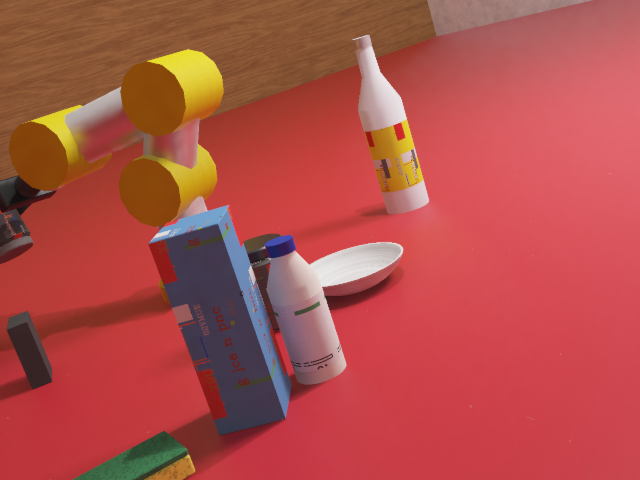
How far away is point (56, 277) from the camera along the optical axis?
1.750 metres

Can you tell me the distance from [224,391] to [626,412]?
1.191ft

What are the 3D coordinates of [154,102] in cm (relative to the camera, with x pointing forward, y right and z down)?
(116.5, -23.8, -19.7)

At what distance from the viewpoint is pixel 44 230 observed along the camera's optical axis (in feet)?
8.105

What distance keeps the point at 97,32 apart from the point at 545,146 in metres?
3.511

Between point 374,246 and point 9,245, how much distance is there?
2.169 ft

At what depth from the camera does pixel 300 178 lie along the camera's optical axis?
2.006 meters

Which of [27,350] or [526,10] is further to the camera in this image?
[526,10]

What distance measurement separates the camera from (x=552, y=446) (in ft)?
2.003

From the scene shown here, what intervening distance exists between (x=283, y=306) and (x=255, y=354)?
7.2 centimetres

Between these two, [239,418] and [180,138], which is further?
[180,138]

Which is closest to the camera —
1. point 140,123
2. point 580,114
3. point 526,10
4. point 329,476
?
point 329,476

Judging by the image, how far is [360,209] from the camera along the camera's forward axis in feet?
4.955

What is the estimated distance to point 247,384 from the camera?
0.777 m

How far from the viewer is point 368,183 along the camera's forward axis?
170.9 centimetres

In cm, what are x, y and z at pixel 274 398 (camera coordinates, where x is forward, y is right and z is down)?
(77.9, -4.4, 15.2)

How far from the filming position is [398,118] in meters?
1.357
